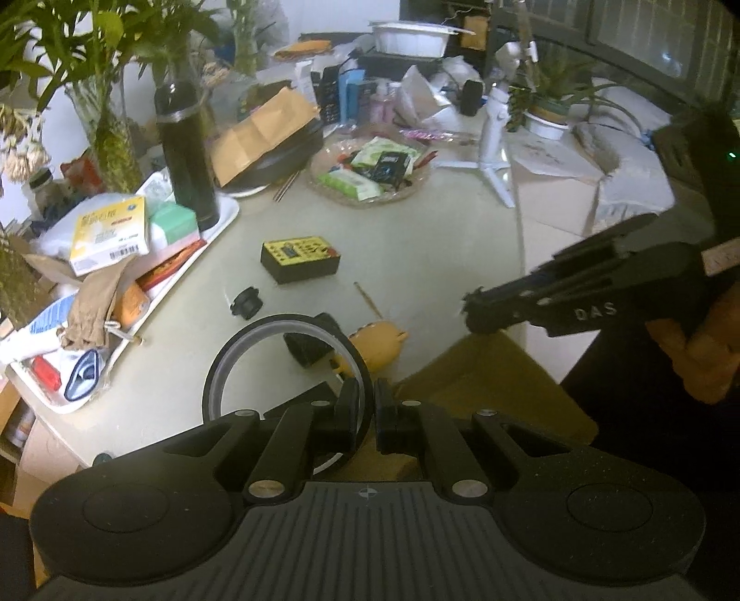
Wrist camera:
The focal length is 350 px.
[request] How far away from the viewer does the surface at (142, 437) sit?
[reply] 276 millimeters
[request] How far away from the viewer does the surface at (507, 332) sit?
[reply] 386 millimeters
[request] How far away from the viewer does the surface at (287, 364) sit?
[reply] 347 millimeters
